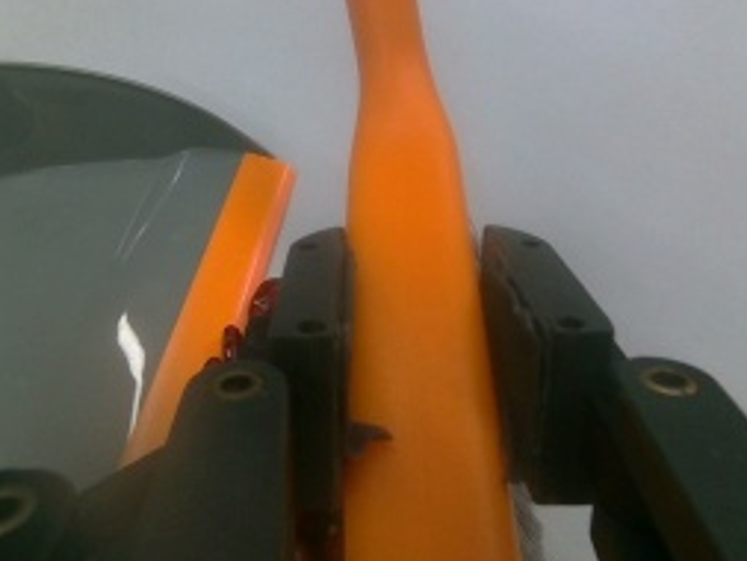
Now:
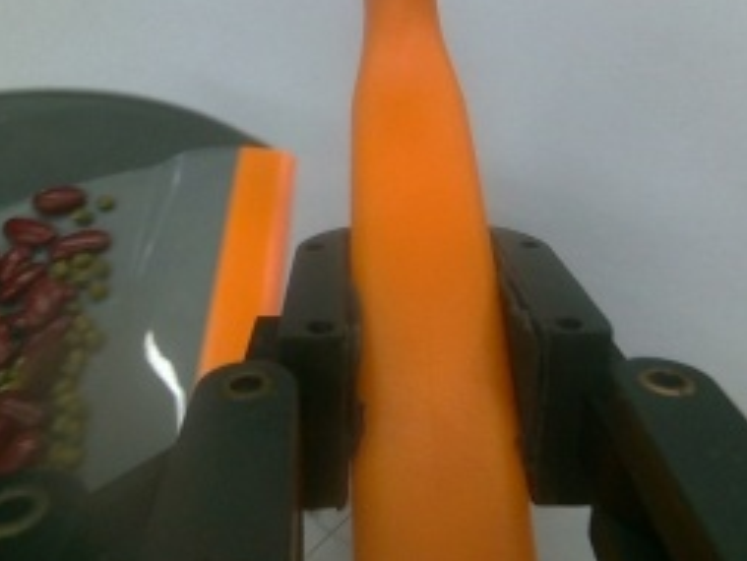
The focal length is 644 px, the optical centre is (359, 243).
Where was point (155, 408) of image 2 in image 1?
hidden
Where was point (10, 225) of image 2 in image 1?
moved
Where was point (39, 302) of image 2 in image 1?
moved
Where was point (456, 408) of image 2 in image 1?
moved
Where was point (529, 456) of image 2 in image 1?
on the gripper
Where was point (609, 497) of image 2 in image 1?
on the gripper
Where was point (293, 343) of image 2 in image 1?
on the gripper
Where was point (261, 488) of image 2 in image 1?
on the gripper
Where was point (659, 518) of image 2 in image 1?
on the gripper
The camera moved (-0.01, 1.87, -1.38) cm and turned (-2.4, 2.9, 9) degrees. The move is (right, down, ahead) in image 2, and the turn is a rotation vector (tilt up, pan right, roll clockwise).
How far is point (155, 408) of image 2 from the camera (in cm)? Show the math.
Match in image 1: hidden, so can't triangulate
Depth ~ 15.7 cm
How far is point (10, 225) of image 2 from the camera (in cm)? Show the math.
Match in image 1: it moved, so can't triangulate
Depth ~ 19.2 cm
